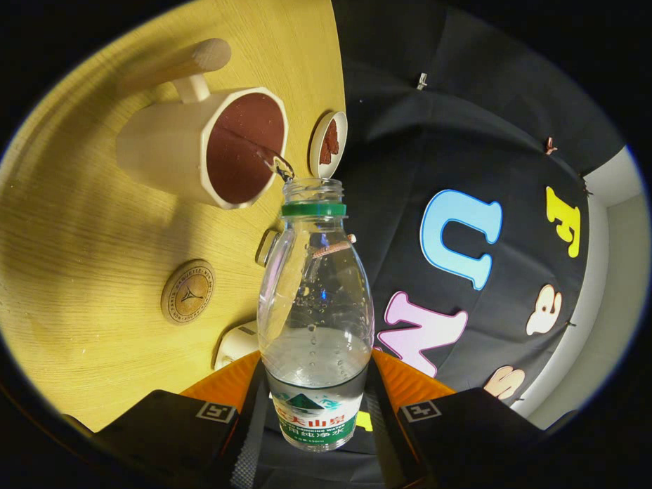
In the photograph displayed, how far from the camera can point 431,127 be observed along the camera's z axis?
2.389 ft

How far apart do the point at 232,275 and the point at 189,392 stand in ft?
0.933

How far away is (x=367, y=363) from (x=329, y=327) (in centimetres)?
3.9

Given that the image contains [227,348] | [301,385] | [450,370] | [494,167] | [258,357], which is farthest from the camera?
[494,167]

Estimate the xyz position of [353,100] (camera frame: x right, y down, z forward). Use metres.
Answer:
(0.117, -0.671, 0.758)

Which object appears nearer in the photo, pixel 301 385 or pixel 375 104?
pixel 301 385

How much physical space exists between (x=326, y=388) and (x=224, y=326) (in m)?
0.320

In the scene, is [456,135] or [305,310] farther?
[456,135]

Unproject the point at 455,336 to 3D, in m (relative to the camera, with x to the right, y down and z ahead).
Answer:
(0.417, 0.330, 0.594)

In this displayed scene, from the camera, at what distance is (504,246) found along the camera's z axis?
629 mm

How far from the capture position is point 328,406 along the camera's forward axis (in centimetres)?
9.1

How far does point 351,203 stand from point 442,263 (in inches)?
13.81

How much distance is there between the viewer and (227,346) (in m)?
0.314

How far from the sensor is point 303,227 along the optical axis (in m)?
0.101

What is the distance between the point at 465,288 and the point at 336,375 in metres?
0.687

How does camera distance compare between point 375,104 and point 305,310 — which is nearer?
point 305,310

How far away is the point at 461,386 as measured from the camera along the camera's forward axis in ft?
1.837

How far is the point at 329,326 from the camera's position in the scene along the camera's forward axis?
95mm

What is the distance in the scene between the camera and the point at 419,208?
672mm

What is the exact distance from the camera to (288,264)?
0.100 meters

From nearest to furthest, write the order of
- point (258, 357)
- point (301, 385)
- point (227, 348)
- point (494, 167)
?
1. point (301, 385)
2. point (258, 357)
3. point (227, 348)
4. point (494, 167)

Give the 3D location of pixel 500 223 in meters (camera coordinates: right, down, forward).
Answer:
(0.618, -0.093, 0.642)

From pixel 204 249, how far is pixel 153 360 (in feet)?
0.607
